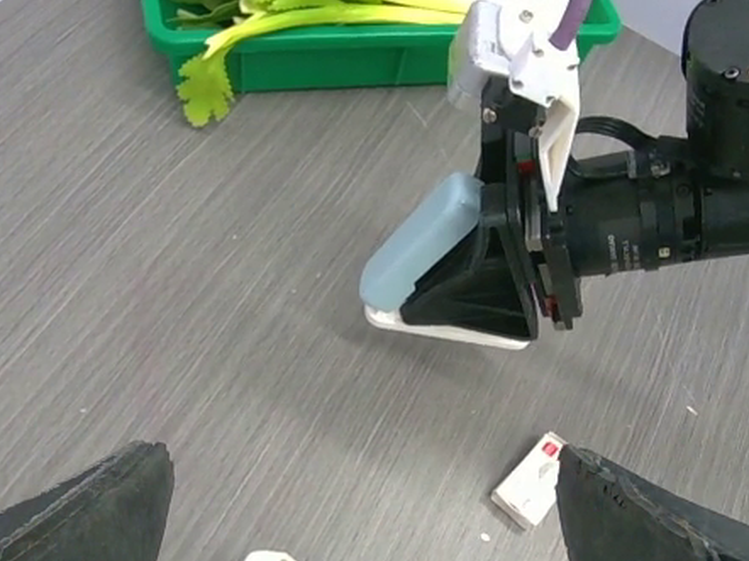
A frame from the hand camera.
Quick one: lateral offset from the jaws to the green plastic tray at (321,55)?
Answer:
3.5 cm left
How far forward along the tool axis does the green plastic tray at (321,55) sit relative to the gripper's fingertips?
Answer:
41.5 cm
